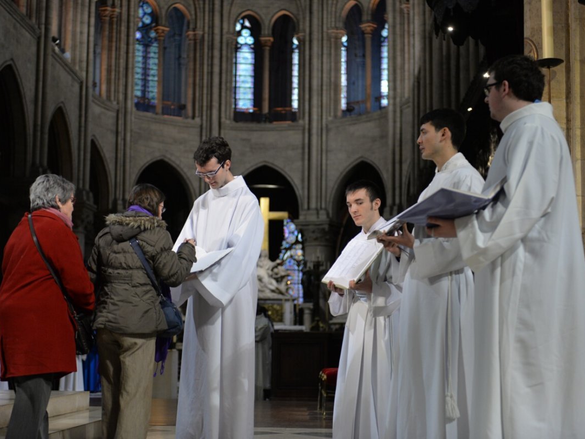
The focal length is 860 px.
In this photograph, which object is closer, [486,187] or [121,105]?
[486,187]

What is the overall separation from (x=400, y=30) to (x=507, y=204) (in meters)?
21.3

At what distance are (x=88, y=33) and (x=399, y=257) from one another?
760 inches

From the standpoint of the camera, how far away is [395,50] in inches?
932

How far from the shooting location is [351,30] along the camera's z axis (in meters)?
26.8

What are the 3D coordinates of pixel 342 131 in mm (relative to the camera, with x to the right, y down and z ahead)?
(1477, -2578, 25084)

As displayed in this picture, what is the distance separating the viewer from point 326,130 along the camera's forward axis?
25.3 metres

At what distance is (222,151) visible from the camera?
4.98m

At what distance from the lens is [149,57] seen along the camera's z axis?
26428mm

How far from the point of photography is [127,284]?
444 centimetres

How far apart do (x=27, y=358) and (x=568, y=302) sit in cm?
257

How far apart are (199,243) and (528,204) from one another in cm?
249

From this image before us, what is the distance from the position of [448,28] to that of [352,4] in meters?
18.2

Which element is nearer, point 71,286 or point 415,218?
point 415,218

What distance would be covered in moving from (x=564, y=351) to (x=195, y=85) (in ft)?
76.6

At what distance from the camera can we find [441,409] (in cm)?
391

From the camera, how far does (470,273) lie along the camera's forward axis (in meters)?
4.12

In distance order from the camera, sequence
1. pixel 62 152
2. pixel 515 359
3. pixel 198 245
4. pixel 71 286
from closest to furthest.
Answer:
pixel 515 359
pixel 71 286
pixel 198 245
pixel 62 152

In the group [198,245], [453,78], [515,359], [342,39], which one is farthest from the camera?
[342,39]

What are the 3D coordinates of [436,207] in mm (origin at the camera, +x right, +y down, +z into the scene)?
(546, -47, 3259)

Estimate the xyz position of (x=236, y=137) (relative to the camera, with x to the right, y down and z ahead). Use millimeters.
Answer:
(-1697, -2462, 25683)

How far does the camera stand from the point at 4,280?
4.38 m

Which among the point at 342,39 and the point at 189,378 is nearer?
the point at 189,378
